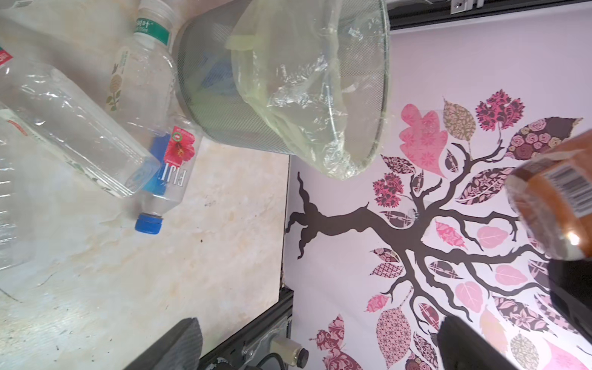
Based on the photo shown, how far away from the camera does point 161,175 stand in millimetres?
366

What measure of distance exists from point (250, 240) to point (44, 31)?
1.470 ft

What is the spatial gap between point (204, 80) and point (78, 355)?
0.381 m

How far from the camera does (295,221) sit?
798 millimetres

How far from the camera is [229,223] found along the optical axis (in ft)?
1.800

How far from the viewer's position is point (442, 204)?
57.3 cm

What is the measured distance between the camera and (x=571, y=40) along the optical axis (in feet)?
1.486

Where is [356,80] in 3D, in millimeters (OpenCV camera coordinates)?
(115, -184, 471)

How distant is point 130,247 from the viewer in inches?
15.45

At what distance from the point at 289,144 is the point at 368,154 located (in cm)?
15.8

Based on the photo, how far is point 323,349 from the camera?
0.754 metres

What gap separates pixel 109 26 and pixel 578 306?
20.93 inches

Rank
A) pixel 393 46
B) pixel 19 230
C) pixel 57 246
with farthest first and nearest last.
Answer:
pixel 393 46, pixel 57 246, pixel 19 230

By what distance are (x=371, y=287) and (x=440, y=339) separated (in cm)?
63.4

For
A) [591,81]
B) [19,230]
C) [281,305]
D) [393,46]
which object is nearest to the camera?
[19,230]

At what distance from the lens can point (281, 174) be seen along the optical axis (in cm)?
69.4

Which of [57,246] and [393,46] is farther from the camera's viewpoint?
[393,46]

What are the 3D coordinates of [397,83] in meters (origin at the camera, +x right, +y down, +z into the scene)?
(0.262, -0.241, 0.628)

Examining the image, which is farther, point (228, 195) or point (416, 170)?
point (416, 170)

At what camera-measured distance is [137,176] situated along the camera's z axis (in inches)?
12.76

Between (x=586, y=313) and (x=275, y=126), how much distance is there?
1.035ft

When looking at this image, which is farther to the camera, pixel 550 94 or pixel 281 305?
pixel 281 305

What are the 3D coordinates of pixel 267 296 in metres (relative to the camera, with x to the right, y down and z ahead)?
(-0.074, 0.283, 0.694)
